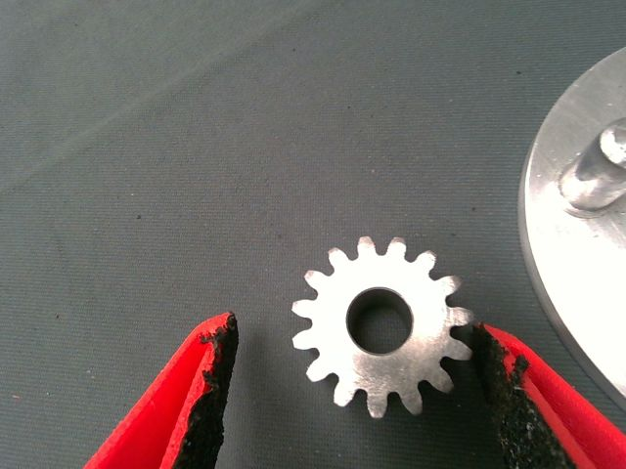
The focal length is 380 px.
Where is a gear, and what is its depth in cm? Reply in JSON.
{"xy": [394, 371], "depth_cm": 8.2}
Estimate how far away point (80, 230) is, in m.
0.14
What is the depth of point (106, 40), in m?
0.17
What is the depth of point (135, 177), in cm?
14.0
